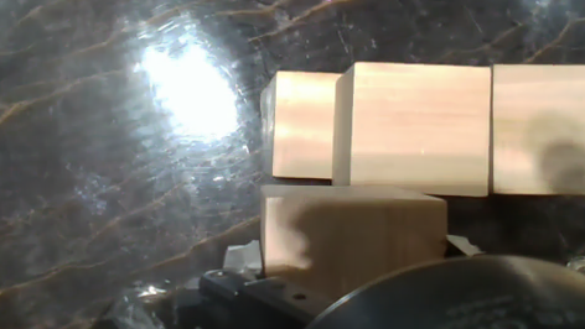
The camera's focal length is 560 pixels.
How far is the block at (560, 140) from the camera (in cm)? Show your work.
True size ≈ 5.7 cm
Edge pixels: (560, 66), (560, 193)
Apparent size = 193 − 66 = 127 px
Depth = focal length × true size ÷ apparent size = 560 × 5.7 ÷ 127 = 25.1 cm
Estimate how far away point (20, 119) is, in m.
0.364
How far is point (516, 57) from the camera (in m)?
0.367
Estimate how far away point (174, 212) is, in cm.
36.3
